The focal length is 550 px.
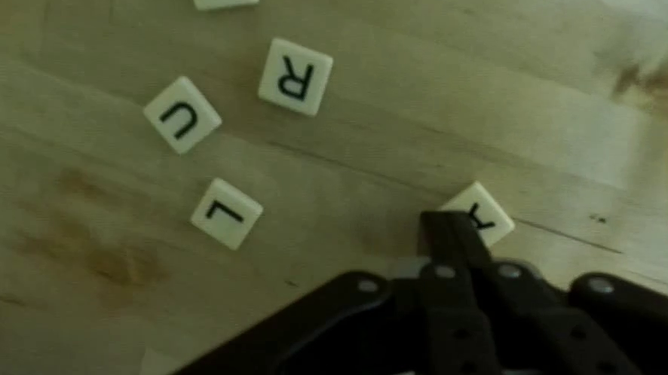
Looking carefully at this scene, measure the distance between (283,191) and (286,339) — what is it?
0.275ft

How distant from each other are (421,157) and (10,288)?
0.164 meters

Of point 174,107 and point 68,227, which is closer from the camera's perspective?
point 174,107

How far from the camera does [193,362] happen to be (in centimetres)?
9.6

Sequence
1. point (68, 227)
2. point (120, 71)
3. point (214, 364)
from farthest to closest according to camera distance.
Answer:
point (68, 227) → point (120, 71) → point (214, 364)

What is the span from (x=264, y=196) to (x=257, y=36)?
0.167ft

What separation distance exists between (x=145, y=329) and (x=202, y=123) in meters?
0.088

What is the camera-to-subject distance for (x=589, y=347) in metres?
0.092

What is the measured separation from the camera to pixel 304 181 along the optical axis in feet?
0.585

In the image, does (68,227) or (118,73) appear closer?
(118,73)

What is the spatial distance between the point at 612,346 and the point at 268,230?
0.118m

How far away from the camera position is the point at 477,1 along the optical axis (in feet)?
0.497

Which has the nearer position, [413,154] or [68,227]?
[413,154]

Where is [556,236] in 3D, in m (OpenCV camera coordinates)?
(0.069, 0.015, 0.170)

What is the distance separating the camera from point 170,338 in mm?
209

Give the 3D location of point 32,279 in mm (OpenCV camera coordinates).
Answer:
(-114, 35, 211)

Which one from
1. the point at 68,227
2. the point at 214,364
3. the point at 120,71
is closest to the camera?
the point at 214,364

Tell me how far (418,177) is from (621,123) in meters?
0.059

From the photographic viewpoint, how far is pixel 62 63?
0.179 m

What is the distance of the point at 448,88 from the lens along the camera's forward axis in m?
0.161

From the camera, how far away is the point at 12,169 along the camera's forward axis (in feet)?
0.641

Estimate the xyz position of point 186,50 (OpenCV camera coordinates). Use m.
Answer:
(-0.045, -0.042, 0.170)

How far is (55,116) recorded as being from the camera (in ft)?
0.608
